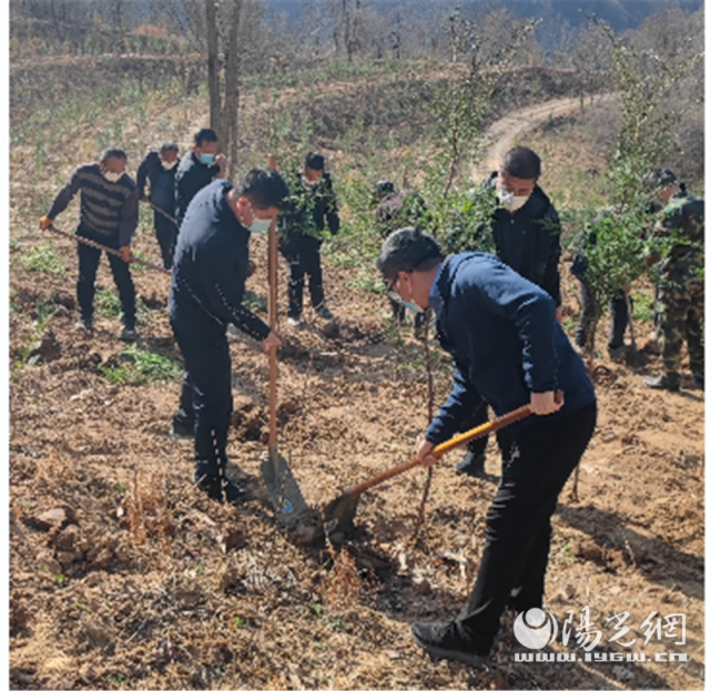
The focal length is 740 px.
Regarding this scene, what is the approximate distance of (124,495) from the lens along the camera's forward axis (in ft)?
14.4

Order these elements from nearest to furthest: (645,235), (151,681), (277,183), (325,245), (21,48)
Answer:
(151,681), (277,183), (645,235), (325,245), (21,48)

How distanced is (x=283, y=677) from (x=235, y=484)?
1780mm

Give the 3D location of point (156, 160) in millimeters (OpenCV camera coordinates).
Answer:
(-2354, -2196, 8820)

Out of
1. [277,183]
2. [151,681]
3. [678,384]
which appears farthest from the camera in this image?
[678,384]

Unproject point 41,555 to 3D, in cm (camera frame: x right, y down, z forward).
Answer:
(-154, 103, 364)

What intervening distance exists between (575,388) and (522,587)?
110 cm

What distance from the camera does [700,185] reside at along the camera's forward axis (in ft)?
54.7

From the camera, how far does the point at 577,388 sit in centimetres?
303

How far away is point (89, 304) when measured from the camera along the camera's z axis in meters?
7.41

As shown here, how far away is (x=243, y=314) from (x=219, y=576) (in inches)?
54.3

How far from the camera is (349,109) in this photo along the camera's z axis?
23.7 m

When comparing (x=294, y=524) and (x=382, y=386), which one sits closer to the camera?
(x=294, y=524)

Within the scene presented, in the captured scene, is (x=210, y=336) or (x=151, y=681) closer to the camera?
(x=151, y=681)

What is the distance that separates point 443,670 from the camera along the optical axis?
11.0 ft

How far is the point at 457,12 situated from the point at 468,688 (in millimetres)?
6546

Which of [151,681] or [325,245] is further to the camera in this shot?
[325,245]

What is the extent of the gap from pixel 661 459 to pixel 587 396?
3009mm

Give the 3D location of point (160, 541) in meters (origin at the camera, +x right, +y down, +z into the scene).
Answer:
(-1.03, 1.03, 3.91)

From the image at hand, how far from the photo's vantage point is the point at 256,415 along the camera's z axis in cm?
566

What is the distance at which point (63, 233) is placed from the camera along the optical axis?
7.00 meters

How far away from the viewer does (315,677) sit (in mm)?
3230

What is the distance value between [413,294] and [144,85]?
920 inches
